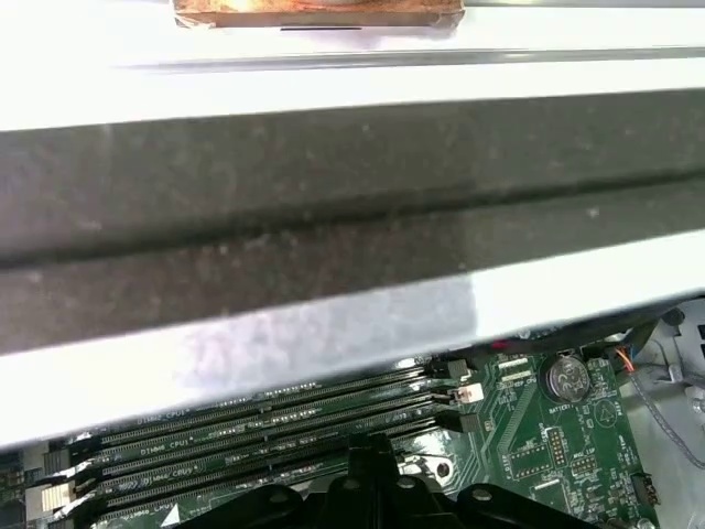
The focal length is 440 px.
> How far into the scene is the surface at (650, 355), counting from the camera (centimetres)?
23.2cm.
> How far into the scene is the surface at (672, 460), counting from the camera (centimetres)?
21.6cm.
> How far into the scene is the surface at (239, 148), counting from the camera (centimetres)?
2.8cm.
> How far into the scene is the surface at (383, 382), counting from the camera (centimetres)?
17.7cm.
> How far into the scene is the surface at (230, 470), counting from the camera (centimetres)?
15.8cm.
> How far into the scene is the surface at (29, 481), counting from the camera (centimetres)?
14.4cm.
